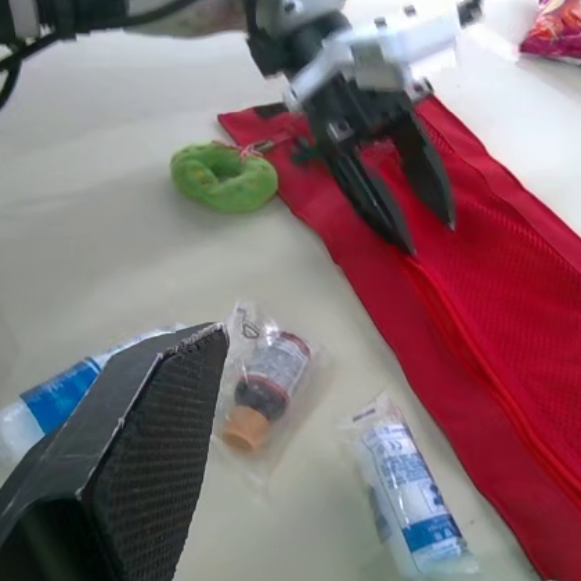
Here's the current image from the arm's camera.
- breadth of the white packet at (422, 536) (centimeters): 3.3
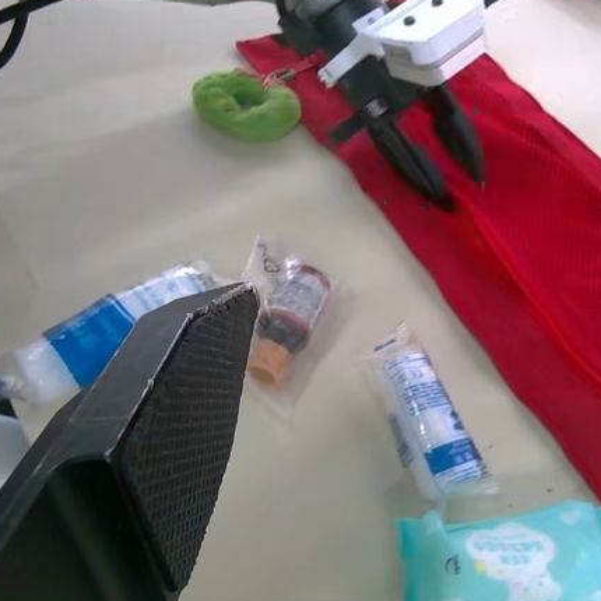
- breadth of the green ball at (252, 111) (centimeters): 7.6
